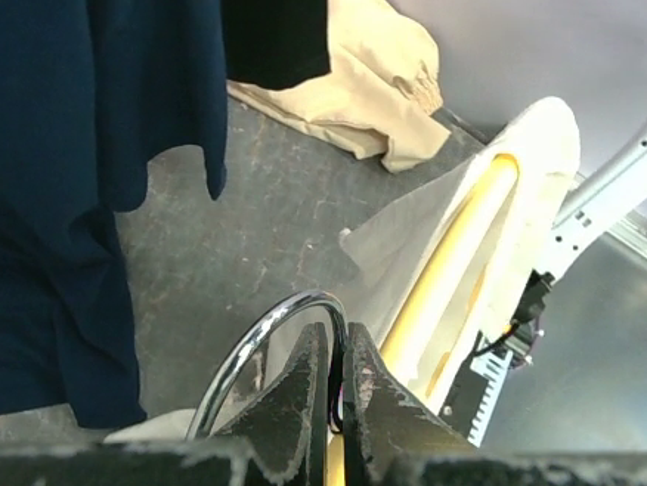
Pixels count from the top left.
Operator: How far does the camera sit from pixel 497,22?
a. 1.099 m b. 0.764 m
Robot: b
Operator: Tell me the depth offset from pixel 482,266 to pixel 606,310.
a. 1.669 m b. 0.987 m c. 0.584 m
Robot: c
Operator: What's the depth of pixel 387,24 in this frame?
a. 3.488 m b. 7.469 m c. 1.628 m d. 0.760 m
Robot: d
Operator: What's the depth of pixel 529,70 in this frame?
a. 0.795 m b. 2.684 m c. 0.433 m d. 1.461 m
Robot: a
